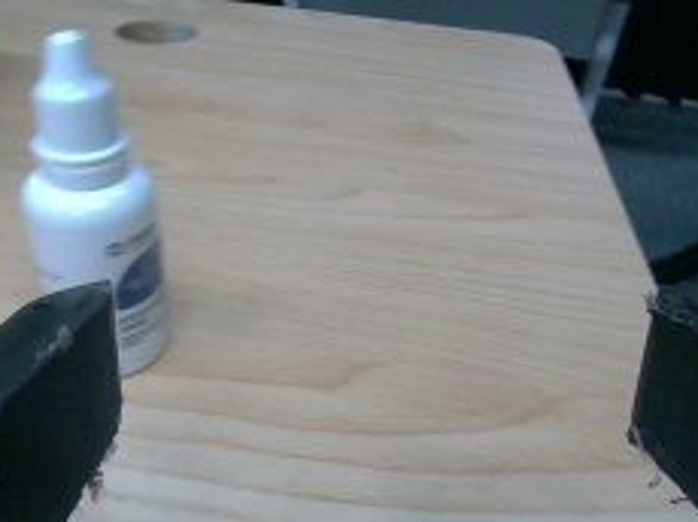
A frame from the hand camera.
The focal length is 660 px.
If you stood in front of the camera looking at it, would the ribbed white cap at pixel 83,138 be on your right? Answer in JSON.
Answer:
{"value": "yes"}
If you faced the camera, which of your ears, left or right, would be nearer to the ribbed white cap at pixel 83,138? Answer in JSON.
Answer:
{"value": "right"}
